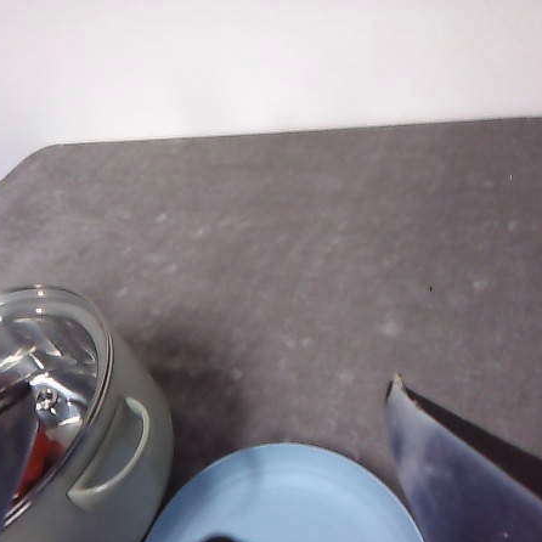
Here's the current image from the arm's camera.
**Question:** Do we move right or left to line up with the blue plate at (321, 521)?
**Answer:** right

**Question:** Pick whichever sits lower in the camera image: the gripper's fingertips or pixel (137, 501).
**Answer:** pixel (137, 501)

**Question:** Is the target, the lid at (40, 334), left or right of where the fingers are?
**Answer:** left

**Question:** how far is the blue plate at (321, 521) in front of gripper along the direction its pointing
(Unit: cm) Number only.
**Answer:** 18.8

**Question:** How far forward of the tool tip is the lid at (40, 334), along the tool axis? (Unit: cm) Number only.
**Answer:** 31.8

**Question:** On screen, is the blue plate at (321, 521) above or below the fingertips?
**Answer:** below

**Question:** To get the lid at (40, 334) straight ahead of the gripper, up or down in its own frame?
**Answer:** down

